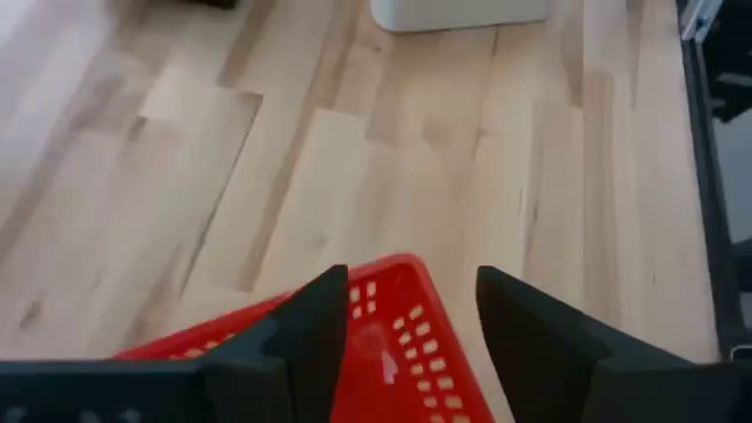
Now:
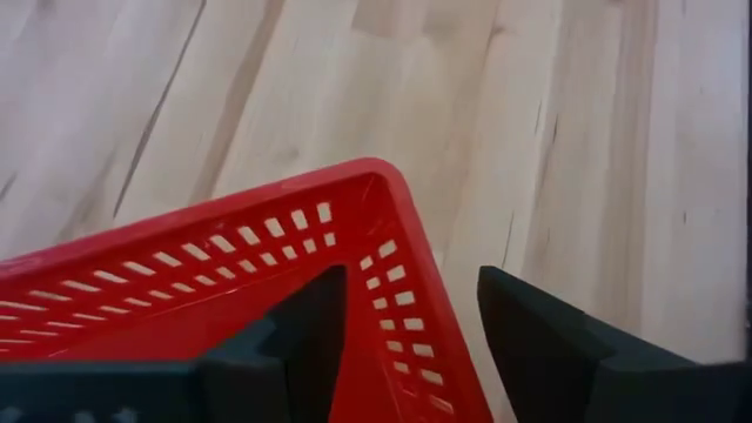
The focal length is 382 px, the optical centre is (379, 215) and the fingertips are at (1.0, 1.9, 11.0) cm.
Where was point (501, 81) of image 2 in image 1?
[487, 175]
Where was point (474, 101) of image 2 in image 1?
[467, 192]
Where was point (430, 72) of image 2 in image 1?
[430, 170]
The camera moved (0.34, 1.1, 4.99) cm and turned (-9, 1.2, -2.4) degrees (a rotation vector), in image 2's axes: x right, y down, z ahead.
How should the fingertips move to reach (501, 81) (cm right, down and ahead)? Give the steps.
Match in image 1: (487, 175)
Lens distortion: small
With the camera's turn undone = (487, 175) rotated by (9, -1.2, 2.4) degrees = (484, 118)
Parallax in y = 118 − 81 = 37 px
Pixels from centre = 118 − 215 = -97 px
Depth = (focal length × move down − pixels from centre × move ahead) / parallax = (382 × 1.1 − (-97) × 4.99) / 37 = (420.2 − (-484.03)) / 37 = 904.23 / 37 = 24.4 cm
Right of the camera = (x − centre x) × depth / focal length = (501 − 379) × 24.4 / 382 = 7.8 cm
Down from the camera = (y − centre y) × depth / focal length = (81 − 215) × 24.4 / 382 = -8.6 cm
From the fingertips = (right, down, depth) − fingertips = (7.8, -8.6, 24.4) − (1.0, 1.9, 11.0) = (6.8, -10.5, 13.4) cm
Between the fingers? no
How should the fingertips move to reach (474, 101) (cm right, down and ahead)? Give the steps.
Match in image 1: (467, 192)
Lens distortion: small
With the camera's turn undone = (467, 192) rotated by (9, -1.2, 2.4) degrees = (463, 135)
Parallax in y = 135 − 101 = 34 px
Pixels from centre = 135 − 215 = -80 px
Depth = (focal length × move down − pixels from centre × move ahead) / parallax = (382 × 1.1 − (-80) × 4.99) / 34 = (420.2 − (-399.2)) / 34 = 819.4 / 34 = 24.1 cm
Right of the camera = (x − centre x) × depth / focal length = (474 − 379) × 24.1 / 382 = 6.0 cm
Down from the camera = (y − centre y) × depth / focal length = (101 − 215) × 24.1 / 382 = -7.2 cm
From the fingertips = (right, down, depth) − fingertips = (6.0, -7.2, 24.1) − (1.0, 1.9, 11.0) = (5.0, -9.1, 13.1) cm
Between the fingers? no
